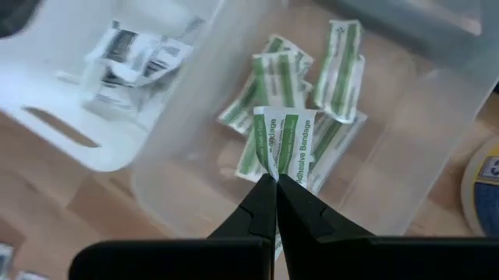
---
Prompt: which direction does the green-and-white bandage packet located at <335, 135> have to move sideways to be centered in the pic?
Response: Left

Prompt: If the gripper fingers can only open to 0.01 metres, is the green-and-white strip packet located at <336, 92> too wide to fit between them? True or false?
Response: True

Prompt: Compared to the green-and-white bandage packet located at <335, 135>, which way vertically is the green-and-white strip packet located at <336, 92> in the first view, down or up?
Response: Up

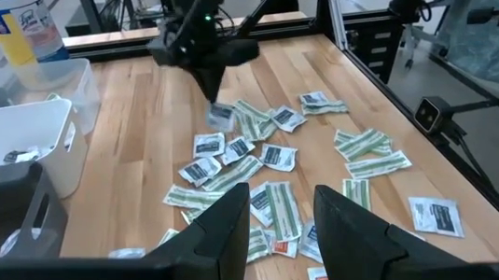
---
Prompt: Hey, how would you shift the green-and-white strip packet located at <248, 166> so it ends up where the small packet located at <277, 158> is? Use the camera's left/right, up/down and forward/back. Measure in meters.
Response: 0.043 metres to the right / 0.012 metres up / 0.012 metres forward

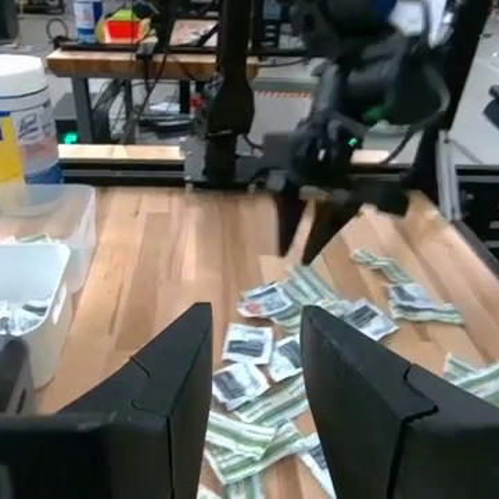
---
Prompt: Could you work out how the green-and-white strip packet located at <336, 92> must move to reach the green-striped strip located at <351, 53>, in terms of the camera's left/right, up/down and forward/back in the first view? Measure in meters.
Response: 0.013 metres to the right / 0.031 metres up / 0.006 metres forward

